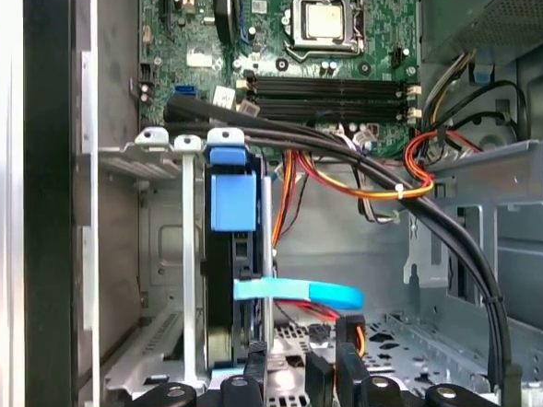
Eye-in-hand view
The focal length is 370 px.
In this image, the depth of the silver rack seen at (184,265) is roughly 17.3 centimetres.
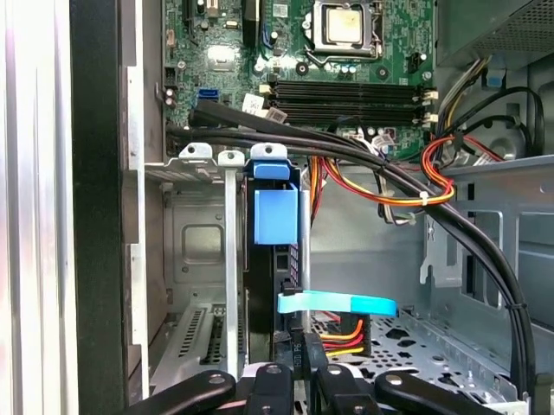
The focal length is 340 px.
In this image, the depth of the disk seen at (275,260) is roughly 16.9 centimetres.
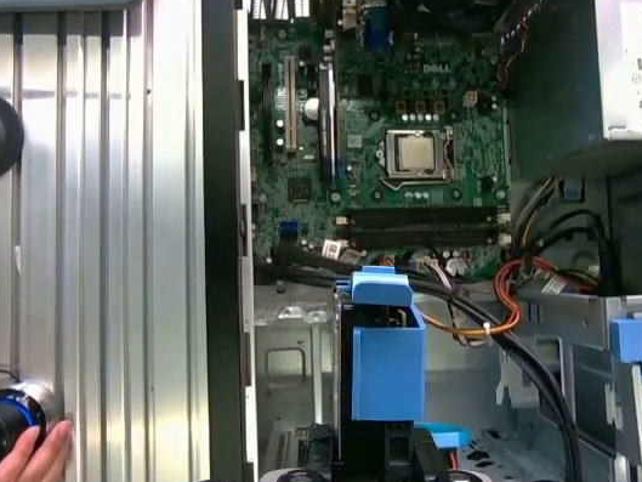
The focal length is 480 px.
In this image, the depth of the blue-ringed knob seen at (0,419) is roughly 40.1 centimetres.
